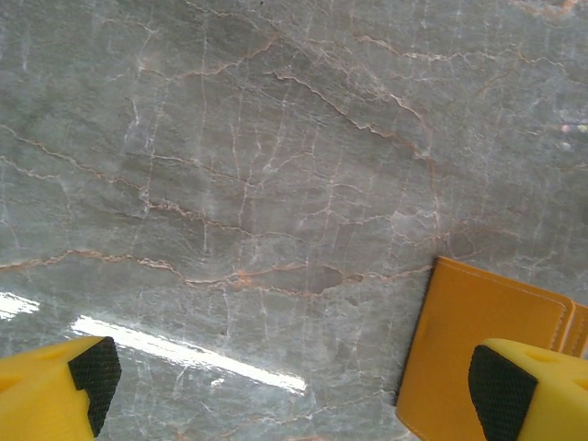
I'm wondering how far the spot at pixel (211,190) is from the spot at pixel (537,390). I need it in cm.
Approximately 13.8 centimeters

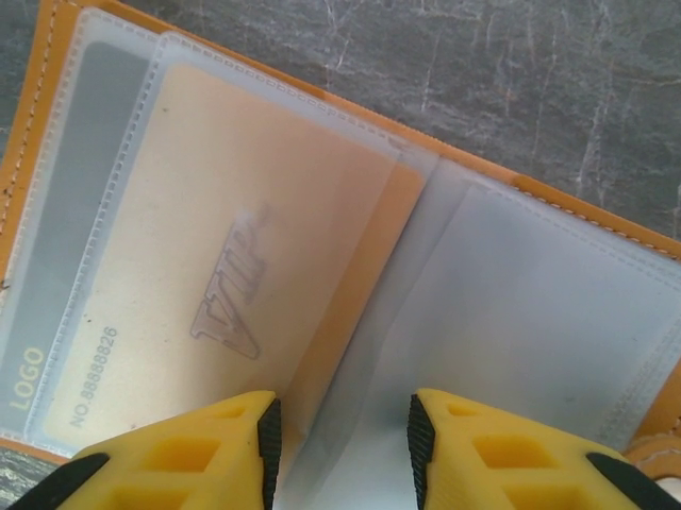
I'm wondering how far the spot at pixel (170,305) is from the spot at pixel (520,138). I need it in cm.
Approximately 8.3 centimeters

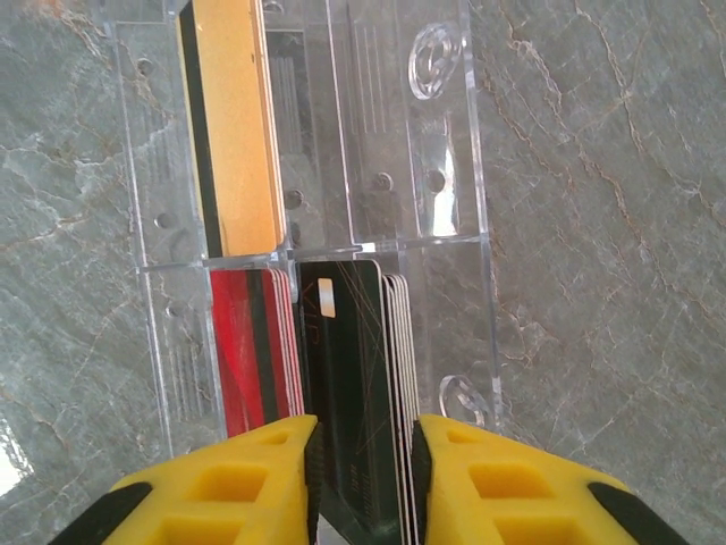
I'm wondering how far the spot at pixel (703,245) is from the spot at pixel (462,182). I need it in cm.
Approximately 15.4 centimeters

